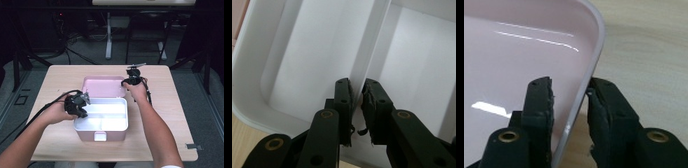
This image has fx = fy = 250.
Is the surface at (673,39) at a shallower depth than the surface at (537,103)? (yes/no)
=> No
Between the surface at (480,102) and the surface at (637,70), which is nearer the lens?
=> The surface at (480,102)
Please compute the straight-line distance between the surface at (637,70) and the surface at (628,78). (Unit: inches)
=> 0.4 in
Which is farther out, the surface at (511,102) or the surface at (467,28)?
=> The surface at (467,28)
How far does the surface at (673,39) sit from the surface at (537,103) in inches?
=> 6.2 in
i need the depth for the surface at (628,78)
(Unit: inches)
=> 8.0 in
